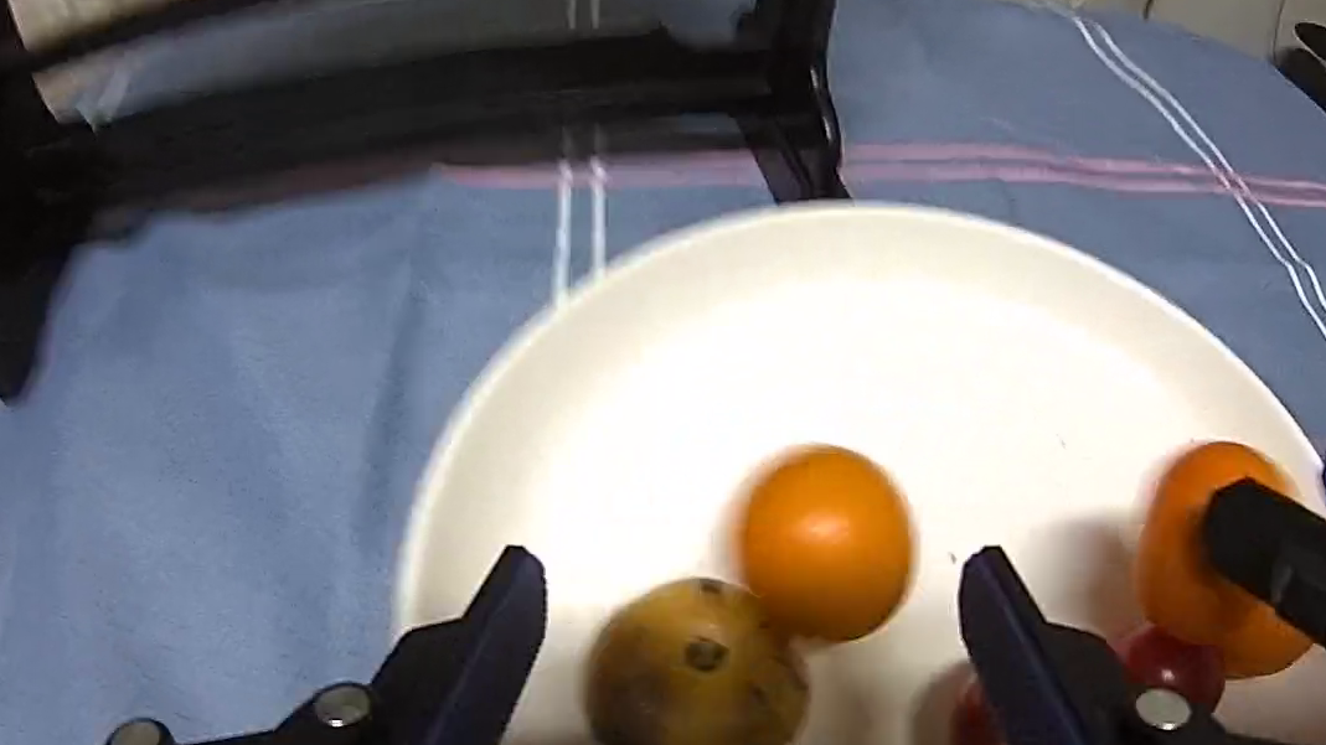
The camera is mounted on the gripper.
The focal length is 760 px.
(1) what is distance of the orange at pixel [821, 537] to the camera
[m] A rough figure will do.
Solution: 0.13 m
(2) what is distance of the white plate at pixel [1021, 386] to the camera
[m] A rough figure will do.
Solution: 0.23 m
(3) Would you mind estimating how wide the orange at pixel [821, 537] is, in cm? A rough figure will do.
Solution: 3 cm
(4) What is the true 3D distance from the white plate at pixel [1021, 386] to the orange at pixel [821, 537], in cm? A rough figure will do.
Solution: 12 cm
